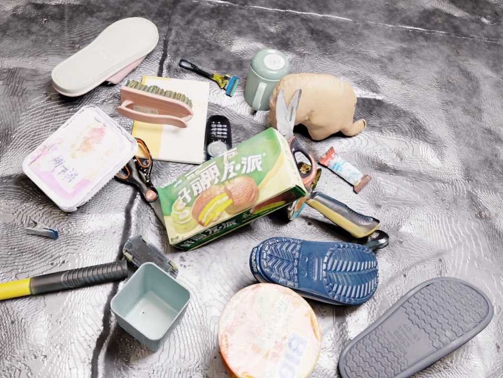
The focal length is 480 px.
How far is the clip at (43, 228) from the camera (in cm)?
81.7
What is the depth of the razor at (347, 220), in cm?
86.7
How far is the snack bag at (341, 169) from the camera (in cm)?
96.0
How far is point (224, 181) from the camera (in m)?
0.777
